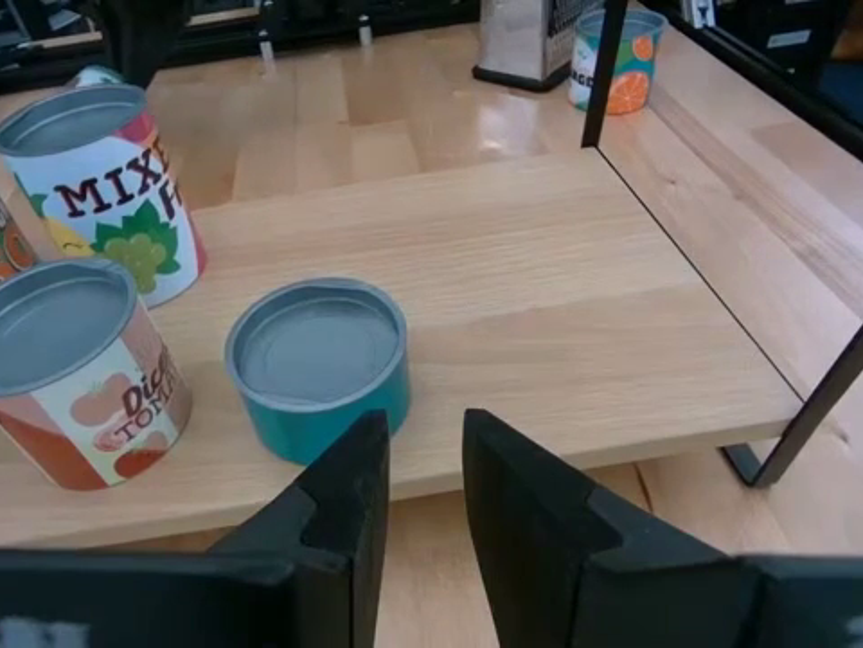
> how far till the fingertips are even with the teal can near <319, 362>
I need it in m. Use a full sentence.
The fingertips would come level with the teal can near <319, 362> after a forward move of 0.093 m.
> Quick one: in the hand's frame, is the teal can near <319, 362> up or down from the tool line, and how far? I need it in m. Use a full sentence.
The gripper's vertical error to the teal can near <319, 362>, expressed in its own frame, is 0.025 m down.
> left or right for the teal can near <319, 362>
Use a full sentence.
Relative to my fingers, the teal can near <319, 362> is on my left.
